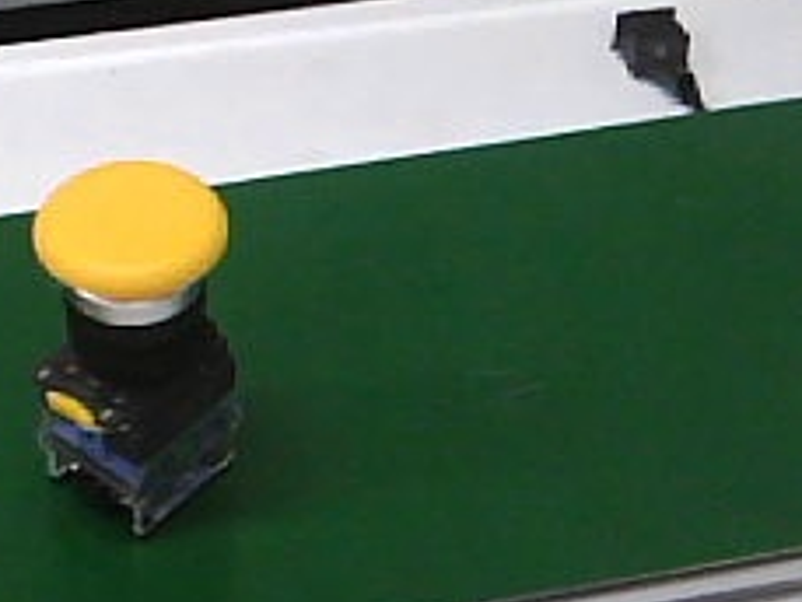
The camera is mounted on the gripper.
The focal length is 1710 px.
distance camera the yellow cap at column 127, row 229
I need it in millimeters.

319 mm.

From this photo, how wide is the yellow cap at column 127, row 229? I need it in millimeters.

35 mm.

